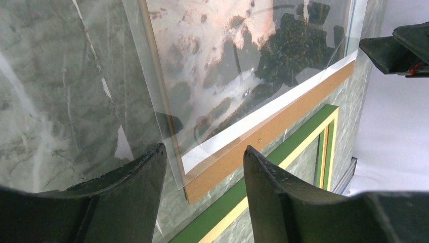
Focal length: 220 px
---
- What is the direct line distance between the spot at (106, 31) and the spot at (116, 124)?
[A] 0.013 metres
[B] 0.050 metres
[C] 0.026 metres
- B
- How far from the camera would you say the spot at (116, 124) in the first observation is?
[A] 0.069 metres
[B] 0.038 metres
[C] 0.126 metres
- C
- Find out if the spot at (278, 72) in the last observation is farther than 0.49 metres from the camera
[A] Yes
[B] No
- B
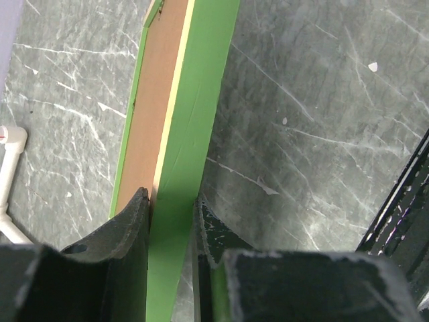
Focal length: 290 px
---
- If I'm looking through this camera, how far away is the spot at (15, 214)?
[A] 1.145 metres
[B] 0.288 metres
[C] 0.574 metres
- C
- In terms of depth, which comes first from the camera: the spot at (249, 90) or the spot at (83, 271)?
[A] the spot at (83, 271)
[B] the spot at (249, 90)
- A
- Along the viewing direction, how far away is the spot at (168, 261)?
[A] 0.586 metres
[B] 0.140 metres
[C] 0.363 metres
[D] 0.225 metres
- B
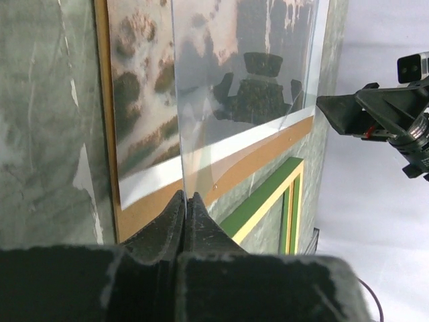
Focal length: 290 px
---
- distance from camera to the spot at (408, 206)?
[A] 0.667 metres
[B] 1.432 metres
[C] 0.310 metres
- A
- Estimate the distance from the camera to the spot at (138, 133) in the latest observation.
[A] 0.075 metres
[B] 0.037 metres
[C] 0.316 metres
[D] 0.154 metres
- D
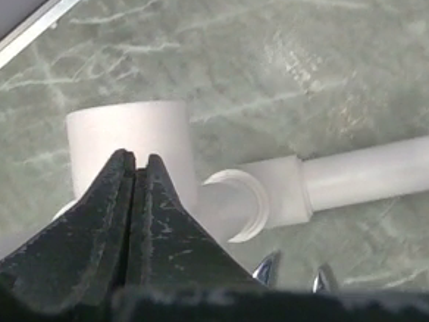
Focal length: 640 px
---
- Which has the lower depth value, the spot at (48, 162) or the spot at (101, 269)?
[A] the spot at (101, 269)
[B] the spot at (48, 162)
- A
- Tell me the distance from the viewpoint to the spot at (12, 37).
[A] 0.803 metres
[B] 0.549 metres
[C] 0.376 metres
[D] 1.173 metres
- C
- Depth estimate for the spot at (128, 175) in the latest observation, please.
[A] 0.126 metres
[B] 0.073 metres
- A
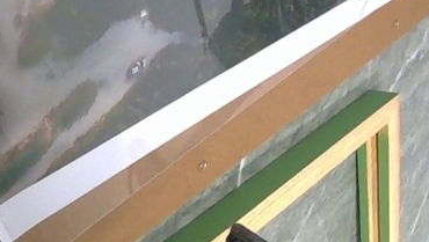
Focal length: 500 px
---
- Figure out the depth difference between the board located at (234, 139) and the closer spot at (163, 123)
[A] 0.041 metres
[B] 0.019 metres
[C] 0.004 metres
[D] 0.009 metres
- A
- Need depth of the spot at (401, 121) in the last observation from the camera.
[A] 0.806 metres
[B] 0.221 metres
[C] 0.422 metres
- C
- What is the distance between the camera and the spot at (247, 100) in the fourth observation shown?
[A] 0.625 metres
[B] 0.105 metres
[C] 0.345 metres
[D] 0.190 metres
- C
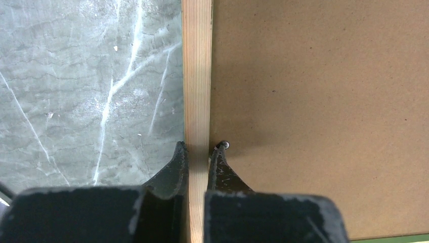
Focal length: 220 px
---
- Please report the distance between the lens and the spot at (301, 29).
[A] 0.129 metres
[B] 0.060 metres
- A
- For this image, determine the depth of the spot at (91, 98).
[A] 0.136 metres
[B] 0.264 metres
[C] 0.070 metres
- A
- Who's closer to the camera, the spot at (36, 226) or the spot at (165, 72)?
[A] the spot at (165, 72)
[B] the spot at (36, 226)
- B
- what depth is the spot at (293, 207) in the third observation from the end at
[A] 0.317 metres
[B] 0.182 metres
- A
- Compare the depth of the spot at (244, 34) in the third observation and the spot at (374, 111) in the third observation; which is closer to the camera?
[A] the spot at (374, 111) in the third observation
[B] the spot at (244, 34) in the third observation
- B
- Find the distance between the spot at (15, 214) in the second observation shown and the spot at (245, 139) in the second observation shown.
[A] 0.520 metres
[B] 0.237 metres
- A
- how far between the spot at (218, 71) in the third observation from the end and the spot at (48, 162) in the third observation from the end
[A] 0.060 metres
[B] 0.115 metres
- B
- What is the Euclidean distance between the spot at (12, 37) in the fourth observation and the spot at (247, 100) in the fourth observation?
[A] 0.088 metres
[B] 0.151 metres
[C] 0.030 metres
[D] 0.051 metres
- B
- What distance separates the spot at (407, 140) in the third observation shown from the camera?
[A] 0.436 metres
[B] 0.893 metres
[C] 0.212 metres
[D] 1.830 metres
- A
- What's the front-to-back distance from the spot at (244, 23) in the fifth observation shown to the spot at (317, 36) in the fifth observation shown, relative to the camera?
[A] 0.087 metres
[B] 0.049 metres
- B
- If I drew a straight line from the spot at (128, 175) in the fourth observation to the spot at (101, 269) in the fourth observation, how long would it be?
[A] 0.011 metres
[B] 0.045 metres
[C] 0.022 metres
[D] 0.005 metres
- B
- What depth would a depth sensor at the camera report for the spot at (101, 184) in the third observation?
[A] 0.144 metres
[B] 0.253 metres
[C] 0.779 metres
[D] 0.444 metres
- A
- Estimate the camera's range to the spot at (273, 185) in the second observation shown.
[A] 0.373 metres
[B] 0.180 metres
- A
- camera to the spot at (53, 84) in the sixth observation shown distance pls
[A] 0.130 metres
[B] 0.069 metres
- A
